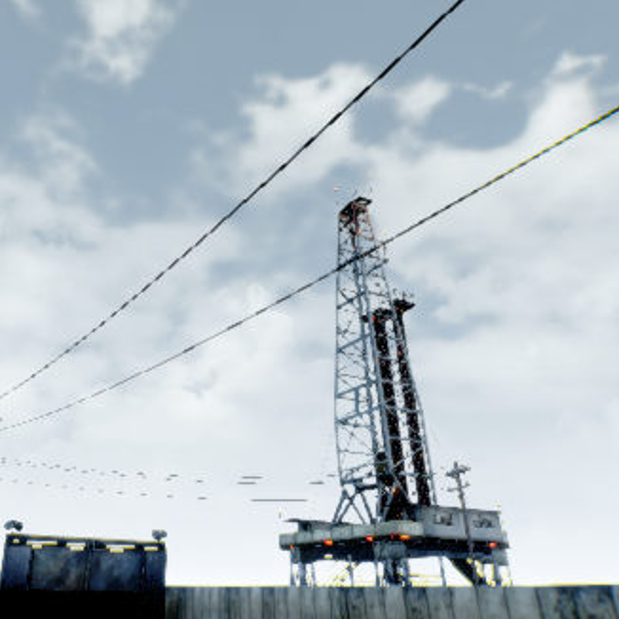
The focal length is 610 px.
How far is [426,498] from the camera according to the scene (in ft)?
159

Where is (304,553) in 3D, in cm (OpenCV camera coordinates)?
(-87, 1800, 4690)

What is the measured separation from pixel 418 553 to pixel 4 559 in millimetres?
26036

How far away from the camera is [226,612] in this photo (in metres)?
37.0

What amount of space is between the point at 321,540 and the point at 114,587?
576 inches

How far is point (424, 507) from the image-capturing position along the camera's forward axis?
41049 millimetres

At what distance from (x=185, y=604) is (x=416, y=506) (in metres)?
16.7

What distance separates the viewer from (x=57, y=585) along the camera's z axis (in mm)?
37916

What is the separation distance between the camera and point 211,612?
3838 centimetres

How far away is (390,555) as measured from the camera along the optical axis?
1569 inches

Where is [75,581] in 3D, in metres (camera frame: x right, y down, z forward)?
(-15.51, 17.82, 38.63)

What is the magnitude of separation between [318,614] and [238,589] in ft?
25.3

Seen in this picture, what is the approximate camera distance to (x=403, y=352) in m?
53.2

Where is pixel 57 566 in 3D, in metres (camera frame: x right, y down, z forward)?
(-16.55, 16.78, 38.23)

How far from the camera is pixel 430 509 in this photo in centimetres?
4129

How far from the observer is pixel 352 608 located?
28.8 meters
